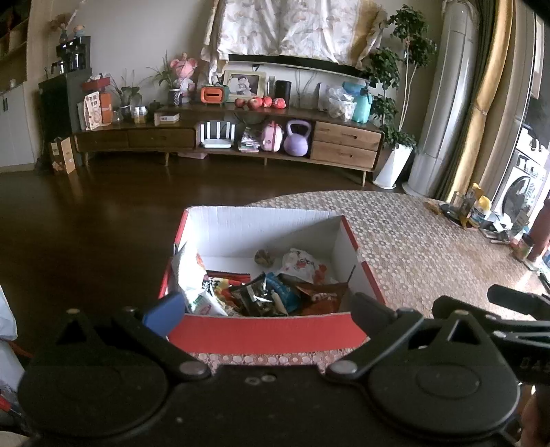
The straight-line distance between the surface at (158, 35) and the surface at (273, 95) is 3.6 feet.
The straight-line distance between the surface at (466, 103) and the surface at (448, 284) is 5.6 feet.
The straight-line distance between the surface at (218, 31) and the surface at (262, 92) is 2.0 feet.
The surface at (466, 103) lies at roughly 4.2 feet from the camera.
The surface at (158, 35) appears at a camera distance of 4.8 feet.
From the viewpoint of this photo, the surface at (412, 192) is 6.1 feet away.
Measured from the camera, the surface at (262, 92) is 5.8 feet away.
